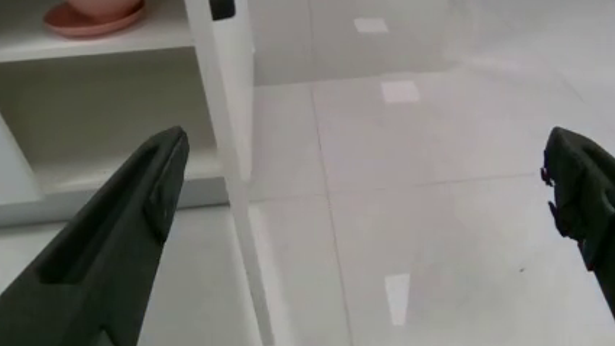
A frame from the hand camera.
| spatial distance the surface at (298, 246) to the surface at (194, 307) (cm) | 22.0 |
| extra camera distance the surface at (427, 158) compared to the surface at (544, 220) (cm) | 17.4 |
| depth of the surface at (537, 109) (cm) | 122.9 |
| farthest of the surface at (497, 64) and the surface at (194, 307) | surface at (497, 64) |
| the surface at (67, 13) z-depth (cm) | 81.1 |
